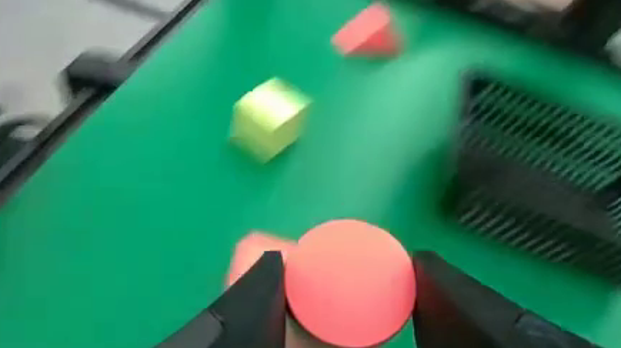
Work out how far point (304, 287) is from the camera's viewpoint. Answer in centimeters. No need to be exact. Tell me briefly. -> Roughly 9cm.
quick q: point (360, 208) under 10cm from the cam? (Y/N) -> N
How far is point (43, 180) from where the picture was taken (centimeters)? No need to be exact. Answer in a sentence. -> I'd say 23cm.
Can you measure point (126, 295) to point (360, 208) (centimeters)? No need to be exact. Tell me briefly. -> roughly 14cm
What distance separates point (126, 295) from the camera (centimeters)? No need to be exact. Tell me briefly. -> Approximately 20cm.
